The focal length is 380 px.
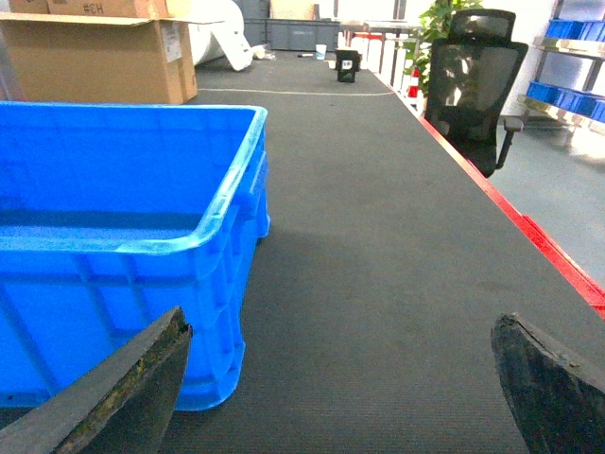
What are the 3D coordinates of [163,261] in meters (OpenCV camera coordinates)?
(-0.088, 0.016, 0.225)

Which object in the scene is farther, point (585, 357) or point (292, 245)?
point (292, 245)

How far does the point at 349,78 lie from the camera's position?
1.702 metres

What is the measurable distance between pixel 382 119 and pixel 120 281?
1052mm

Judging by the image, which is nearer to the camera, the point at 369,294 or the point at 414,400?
the point at 414,400

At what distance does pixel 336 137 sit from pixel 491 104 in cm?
158.1

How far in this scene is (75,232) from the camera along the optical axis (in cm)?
52.0

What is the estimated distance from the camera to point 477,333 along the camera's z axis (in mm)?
395

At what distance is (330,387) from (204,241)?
0.190 metres

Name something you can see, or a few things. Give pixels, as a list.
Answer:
- office chair (473, 85)

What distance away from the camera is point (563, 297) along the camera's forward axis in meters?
0.450

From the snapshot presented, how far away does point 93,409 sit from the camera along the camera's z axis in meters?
0.065

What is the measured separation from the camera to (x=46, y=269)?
0.740 ft

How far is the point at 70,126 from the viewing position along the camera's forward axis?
0.494m

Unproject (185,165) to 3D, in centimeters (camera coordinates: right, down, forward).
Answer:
(-17.1, -9.4, 51.9)

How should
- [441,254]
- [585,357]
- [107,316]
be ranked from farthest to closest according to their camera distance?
[441,254] > [585,357] > [107,316]

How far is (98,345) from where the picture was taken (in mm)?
260

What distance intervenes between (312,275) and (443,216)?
0.280 metres
